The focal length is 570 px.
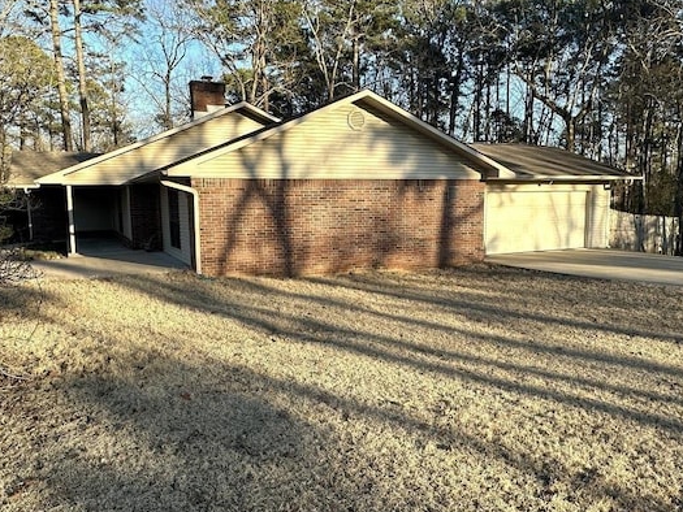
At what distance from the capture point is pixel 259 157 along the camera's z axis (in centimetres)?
1221

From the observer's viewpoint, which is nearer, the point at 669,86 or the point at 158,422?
the point at 158,422

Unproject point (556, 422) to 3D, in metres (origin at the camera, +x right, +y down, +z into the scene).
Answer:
(1.72, 1.34, 4.49)

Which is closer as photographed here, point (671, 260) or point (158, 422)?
point (158, 422)

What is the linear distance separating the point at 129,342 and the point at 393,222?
778 cm

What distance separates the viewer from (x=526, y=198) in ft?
55.6

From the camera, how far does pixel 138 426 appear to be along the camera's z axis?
4.54 metres

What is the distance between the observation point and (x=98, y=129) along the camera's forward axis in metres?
38.1

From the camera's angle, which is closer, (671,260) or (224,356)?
(224,356)

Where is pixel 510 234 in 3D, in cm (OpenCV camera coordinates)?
(505, -64, 1692)

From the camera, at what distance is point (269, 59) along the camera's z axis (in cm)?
2935

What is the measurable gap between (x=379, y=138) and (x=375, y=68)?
22557 millimetres

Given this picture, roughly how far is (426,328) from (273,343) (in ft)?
7.11

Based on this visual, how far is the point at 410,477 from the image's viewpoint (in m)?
3.64

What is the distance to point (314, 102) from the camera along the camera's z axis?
3221 cm

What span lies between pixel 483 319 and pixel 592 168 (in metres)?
12.0

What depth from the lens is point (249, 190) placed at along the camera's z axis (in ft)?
40.2

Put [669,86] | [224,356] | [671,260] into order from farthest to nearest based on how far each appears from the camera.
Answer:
[669,86] → [671,260] → [224,356]

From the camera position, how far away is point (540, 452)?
13.0 feet

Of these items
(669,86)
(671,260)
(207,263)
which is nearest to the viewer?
(207,263)

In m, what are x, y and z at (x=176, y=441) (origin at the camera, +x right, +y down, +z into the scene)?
(-1.23, 1.38, 4.26)

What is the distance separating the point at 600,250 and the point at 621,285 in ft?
23.9

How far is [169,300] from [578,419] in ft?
23.0
